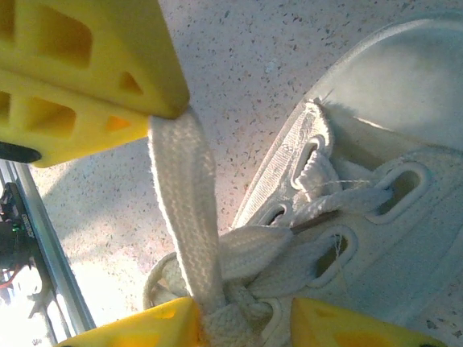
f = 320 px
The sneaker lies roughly 5.3 cm from the fingertips.
